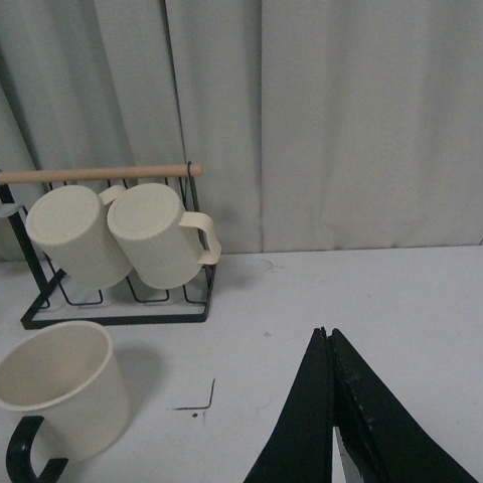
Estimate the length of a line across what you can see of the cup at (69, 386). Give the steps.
True span: about 12.0 cm
Edge pixels: (24, 340), (119, 437)
Span in pixels = sqrt((119 - 24)^2 + (437 - 340)^2) = 136 px
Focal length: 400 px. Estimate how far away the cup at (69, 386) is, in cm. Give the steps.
Distance from the camera = focal length * true span / span in pixels = 400 * 12.0 / 136 = 35.3 cm
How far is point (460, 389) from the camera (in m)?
0.40
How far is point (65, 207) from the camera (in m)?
0.40
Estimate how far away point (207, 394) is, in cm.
40.2
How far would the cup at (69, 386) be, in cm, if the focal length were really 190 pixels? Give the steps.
Distance from the camera = focal length * true span / span in pixels = 190 * 12.0 / 136 = 16.8 cm
